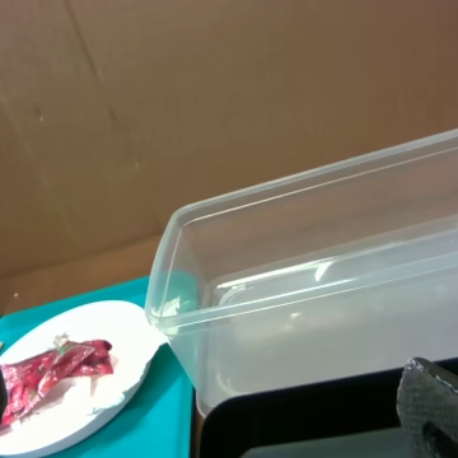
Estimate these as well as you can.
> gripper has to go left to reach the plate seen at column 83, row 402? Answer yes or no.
Yes.
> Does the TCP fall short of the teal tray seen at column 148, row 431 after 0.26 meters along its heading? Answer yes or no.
No.
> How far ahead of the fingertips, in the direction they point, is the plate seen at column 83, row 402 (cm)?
19.0 centimeters.
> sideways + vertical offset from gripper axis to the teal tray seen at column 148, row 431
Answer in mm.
Left by 41 millimeters and down by 207 millimeters.
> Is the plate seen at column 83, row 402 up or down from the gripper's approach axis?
Down.
